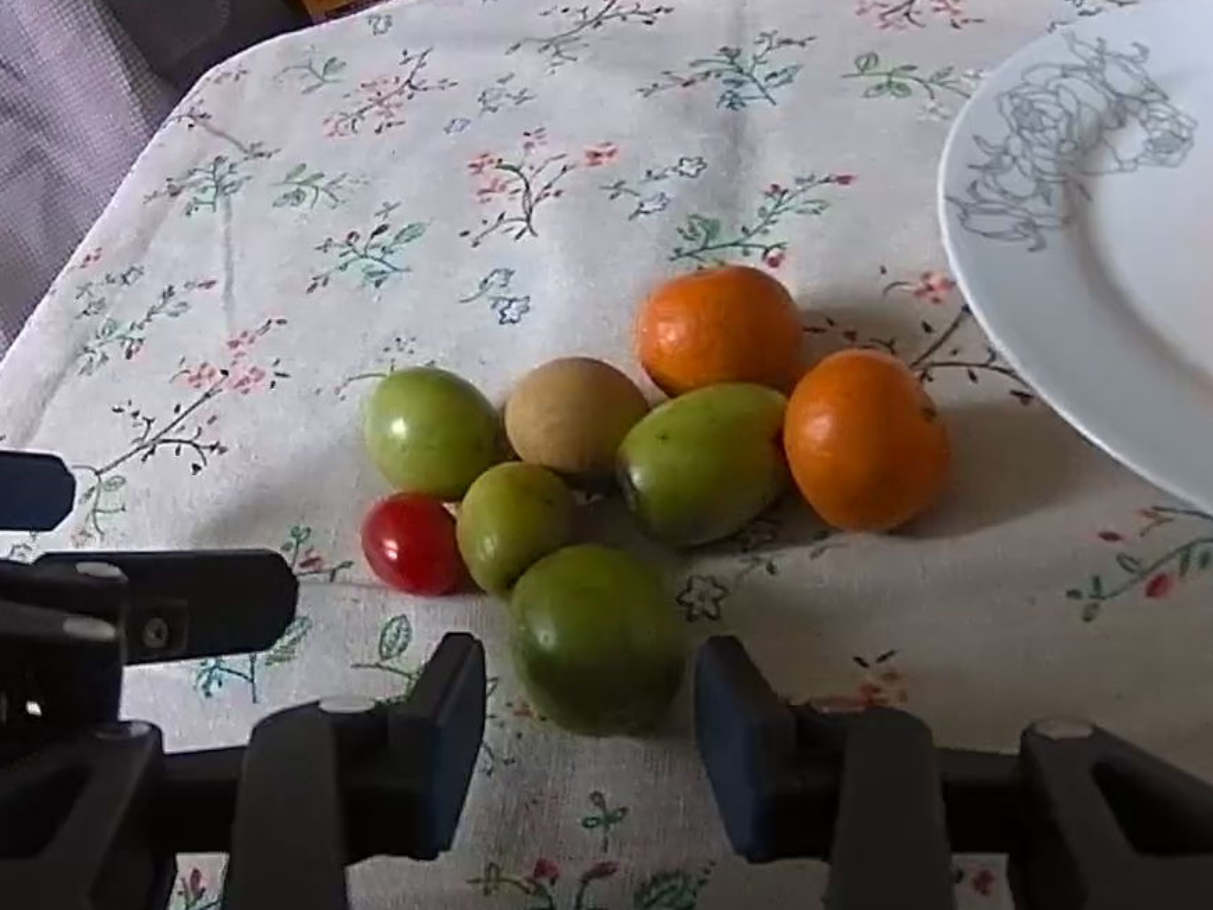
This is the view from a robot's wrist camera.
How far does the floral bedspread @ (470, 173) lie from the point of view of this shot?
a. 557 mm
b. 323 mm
b
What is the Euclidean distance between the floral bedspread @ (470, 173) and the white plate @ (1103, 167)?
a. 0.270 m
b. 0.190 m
b
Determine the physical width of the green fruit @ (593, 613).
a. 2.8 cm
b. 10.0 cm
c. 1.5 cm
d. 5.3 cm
a
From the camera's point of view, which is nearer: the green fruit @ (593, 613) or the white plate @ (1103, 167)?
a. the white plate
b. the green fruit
b
